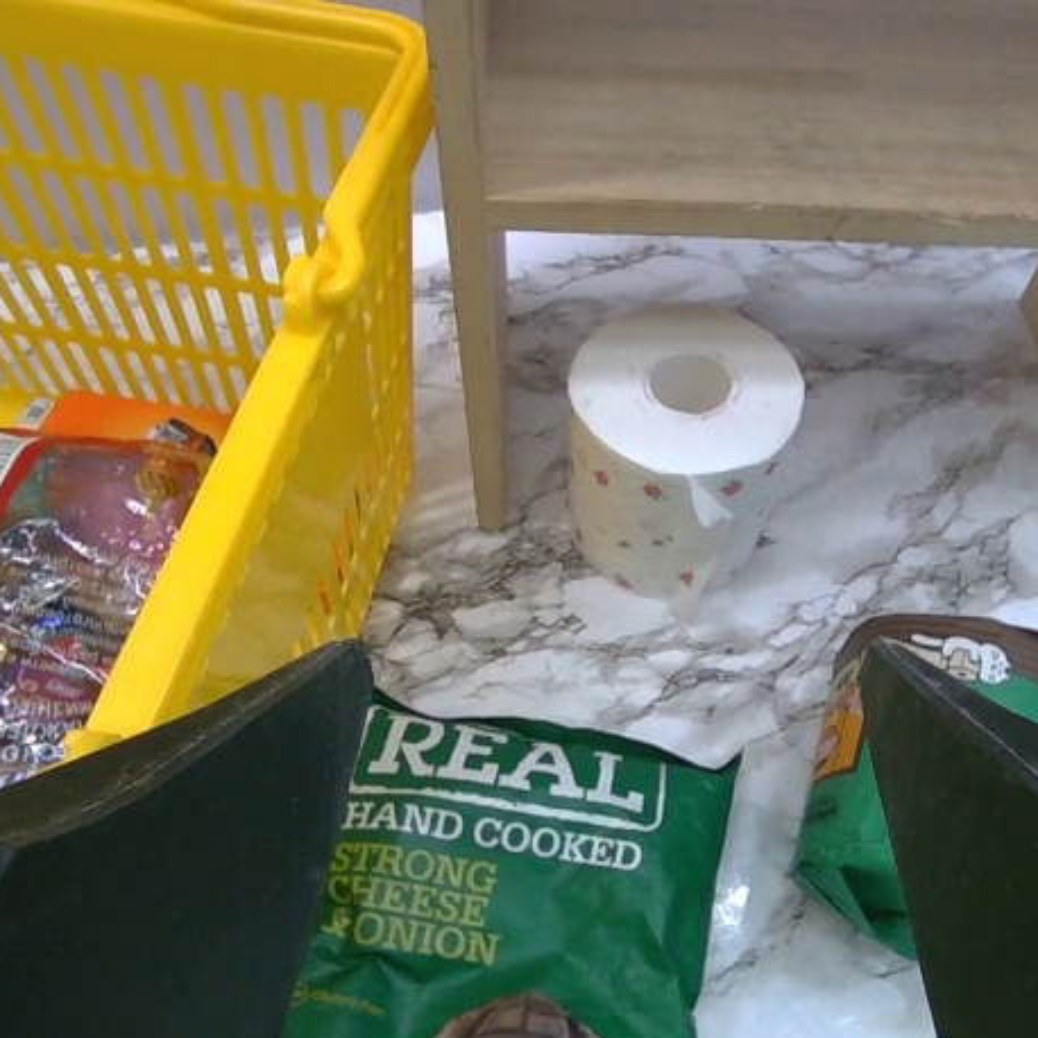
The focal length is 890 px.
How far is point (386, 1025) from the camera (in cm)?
32.5
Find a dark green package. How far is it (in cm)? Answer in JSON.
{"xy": [524, 862], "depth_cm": 36.3}
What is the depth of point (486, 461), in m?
0.45
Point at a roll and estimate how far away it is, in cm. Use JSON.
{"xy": [685, 395], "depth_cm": 42.7}
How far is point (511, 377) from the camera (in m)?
0.56
